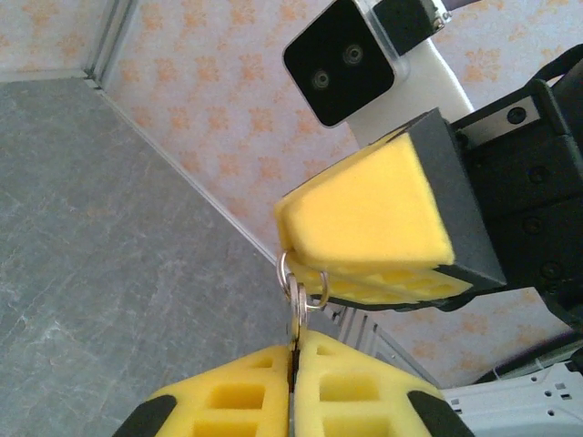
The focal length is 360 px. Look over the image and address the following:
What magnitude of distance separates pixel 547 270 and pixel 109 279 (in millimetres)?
481

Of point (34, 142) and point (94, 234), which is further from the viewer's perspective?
point (34, 142)

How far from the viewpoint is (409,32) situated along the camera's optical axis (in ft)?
0.459

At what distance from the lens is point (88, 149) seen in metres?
0.585

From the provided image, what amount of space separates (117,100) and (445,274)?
85.1cm

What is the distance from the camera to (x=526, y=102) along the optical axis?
121 millimetres

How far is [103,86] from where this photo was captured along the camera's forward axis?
76.7 centimetres

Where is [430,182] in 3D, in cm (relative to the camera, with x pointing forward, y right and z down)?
(8.6, 3.5, -0.9)

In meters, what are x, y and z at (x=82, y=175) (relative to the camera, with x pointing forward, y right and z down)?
(0.546, -0.314, -0.068)

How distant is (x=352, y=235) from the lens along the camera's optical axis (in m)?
0.082

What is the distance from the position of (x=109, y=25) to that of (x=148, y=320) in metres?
0.573

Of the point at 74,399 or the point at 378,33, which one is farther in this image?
the point at 74,399

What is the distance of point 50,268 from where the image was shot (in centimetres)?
43.2

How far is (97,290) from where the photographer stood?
451 millimetres

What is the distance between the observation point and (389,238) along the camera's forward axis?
8.2 centimetres

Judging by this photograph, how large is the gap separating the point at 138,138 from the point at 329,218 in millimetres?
679

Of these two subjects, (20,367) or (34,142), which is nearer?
(20,367)

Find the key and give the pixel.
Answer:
(299, 316)
